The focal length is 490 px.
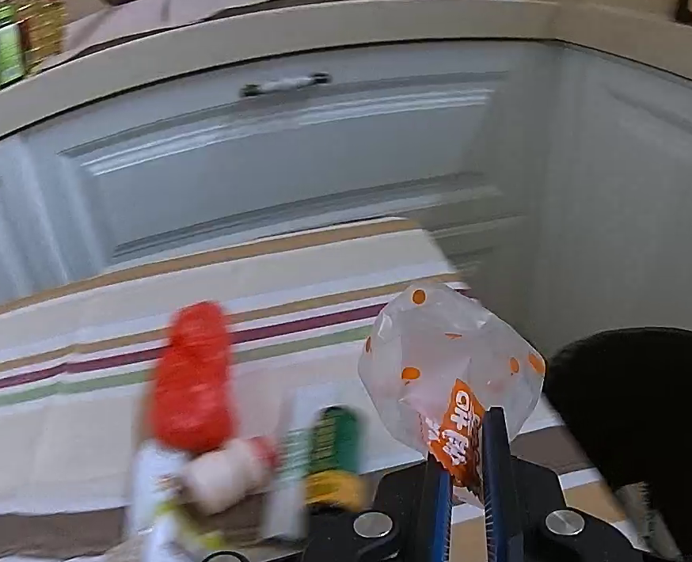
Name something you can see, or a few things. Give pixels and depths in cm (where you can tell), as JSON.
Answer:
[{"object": "green tube", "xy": [334, 451], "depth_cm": 19.8}, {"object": "clear wrapper", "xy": [449, 384]}, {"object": "red bag", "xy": [193, 380], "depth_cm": 22.4}]

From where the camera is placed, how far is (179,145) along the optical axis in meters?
0.626

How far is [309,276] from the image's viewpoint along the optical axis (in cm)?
35.6

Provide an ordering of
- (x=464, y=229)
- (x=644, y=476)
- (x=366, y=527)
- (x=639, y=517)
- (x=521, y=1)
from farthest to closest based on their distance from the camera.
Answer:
(x=464, y=229) → (x=521, y=1) → (x=644, y=476) → (x=639, y=517) → (x=366, y=527)

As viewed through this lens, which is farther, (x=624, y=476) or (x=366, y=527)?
(x=624, y=476)

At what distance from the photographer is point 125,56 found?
530 millimetres

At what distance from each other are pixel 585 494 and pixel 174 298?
0.305m

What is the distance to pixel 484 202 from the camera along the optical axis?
2.559 ft

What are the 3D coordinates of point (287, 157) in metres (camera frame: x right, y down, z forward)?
(-0.087, -0.172, 0.673)

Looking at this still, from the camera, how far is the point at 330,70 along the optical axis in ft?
2.009

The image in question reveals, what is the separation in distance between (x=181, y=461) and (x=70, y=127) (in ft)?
1.816

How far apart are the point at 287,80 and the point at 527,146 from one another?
39.9 centimetres

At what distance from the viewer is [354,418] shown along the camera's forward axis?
21.4 centimetres

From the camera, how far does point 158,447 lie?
0.211 m

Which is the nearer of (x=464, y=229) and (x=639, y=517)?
(x=639, y=517)

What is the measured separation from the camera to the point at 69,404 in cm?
27.3

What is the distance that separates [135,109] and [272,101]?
19.0cm

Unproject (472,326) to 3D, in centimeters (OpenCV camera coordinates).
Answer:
(3.7, 1.3, 14.0)
